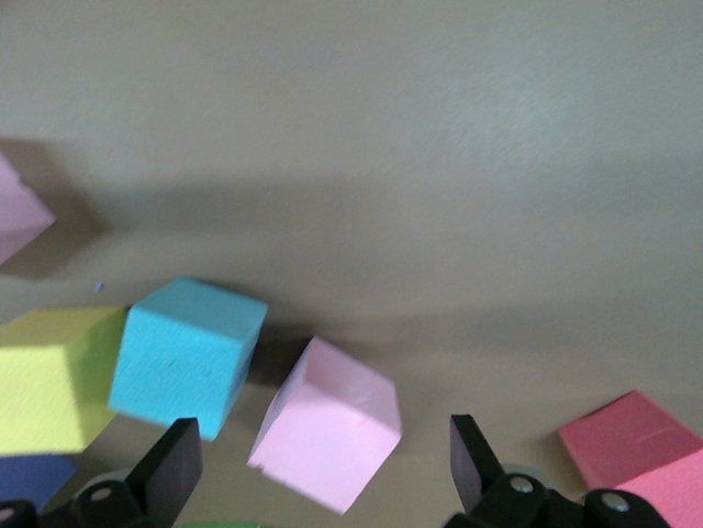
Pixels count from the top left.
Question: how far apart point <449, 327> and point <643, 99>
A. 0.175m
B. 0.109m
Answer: A. 0.175m

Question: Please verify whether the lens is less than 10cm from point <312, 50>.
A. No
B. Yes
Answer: A. No

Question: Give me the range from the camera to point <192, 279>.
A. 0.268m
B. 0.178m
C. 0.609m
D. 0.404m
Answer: A. 0.268m

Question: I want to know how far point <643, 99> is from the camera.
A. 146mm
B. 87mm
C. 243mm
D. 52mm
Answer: C. 243mm

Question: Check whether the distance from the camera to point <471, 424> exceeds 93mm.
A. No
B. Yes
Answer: B. Yes

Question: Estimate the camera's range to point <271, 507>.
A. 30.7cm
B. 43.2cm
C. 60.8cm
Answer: A. 30.7cm

